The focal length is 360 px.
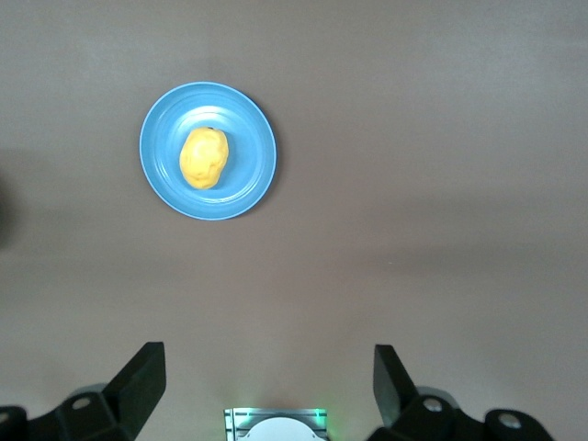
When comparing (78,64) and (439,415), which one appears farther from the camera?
(78,64)

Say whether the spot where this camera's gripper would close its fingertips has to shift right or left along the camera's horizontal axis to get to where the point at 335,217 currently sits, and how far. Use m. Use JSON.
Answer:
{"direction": "right", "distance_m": 0.074}

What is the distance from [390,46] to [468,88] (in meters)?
0.129

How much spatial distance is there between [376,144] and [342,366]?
0.397m

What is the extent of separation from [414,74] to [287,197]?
0.259 meters

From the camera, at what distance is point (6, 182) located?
1.839ft

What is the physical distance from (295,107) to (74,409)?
1.578 feet

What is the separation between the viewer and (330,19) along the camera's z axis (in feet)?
1.608

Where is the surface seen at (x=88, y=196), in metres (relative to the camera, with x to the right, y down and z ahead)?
(-0.333, -0.041, 0.565)

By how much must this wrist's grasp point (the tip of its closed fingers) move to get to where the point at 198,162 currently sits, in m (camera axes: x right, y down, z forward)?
(-0.126, -0.144, 0.334)

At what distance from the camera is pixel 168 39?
50.0 centimetres

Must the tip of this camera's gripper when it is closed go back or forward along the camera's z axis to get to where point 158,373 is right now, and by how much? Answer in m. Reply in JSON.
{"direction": "back", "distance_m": 0.021}

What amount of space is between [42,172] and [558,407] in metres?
0.998

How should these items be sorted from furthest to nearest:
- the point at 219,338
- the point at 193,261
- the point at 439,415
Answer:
1. the point at 219,338
2. the point at 193,261
3. the point at 439,415

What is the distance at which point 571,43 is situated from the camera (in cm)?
49.4

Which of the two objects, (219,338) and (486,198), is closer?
(486,198)

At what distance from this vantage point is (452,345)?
63.2 cm

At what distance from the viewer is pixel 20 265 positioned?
1.969ft

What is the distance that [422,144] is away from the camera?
53.5 cm

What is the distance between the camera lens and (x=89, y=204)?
22.40 inches

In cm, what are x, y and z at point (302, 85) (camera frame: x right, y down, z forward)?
(0.9, -19.7, 51.5)

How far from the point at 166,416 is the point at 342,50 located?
2.373ft

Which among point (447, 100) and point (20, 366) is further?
point (20, 366)

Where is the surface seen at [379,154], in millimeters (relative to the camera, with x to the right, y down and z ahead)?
(127, -102, 540)

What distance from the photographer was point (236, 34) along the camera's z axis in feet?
1.631

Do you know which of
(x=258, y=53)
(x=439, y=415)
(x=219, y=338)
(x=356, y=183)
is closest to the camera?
(x=439, y=415)

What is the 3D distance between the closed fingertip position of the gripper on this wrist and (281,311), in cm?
46.4
